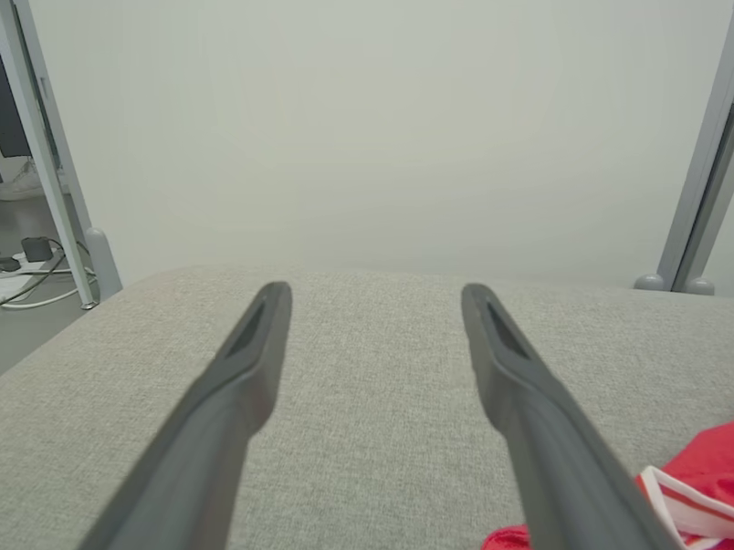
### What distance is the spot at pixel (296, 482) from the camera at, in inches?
~8.7 inches

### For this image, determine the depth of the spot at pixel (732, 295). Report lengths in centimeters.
~62.3 centimeters

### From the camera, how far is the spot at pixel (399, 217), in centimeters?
~68.9 centimeters

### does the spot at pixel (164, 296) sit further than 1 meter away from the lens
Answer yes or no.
No

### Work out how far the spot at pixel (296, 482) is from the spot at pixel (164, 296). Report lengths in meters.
~0.255 meters

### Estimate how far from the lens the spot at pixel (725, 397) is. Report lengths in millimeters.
~250 millimeters

